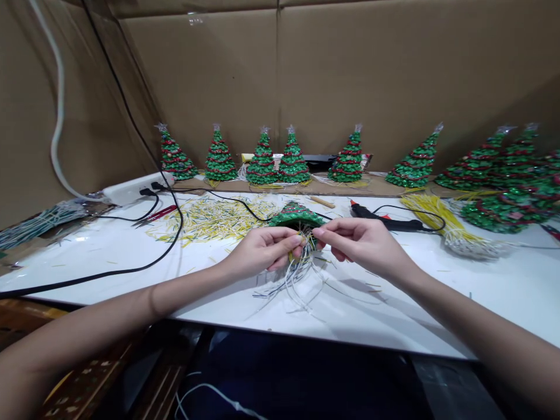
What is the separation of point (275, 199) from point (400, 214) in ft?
0.959

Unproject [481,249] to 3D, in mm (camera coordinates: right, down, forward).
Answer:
(307, 82, 298)

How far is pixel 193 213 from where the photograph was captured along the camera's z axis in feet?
1.375

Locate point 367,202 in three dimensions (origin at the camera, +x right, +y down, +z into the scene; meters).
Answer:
(0.219, -0.024, 0.476)

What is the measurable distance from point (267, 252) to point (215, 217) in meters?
0.221

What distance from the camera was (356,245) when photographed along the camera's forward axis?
0.197m

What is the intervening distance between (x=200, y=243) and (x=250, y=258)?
16.8 cm

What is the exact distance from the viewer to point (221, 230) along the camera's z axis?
361 mm

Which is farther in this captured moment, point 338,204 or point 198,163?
point 198,163

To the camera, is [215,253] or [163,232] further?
[163,232]

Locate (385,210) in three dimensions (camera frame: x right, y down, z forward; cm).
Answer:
(24.0, 0.1, 43.6)

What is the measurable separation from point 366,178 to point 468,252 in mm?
353

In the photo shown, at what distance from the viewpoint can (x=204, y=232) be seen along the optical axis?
1.172ft

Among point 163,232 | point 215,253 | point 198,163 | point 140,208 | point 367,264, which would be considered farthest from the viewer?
point 198,163

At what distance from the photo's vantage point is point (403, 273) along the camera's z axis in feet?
0.603

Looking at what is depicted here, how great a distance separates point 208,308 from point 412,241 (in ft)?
1.229

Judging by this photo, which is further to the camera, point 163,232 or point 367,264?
point 163,232

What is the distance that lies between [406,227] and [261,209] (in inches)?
11.95

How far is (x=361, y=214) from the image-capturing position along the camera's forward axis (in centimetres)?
39.5

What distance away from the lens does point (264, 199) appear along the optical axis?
1.581ft

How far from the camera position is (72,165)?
0.341 meters

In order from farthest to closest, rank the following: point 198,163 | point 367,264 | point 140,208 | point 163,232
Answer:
point 198,163 → point 140,208 → point 163,232 → point 367,264

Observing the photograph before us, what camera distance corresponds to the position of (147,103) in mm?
484
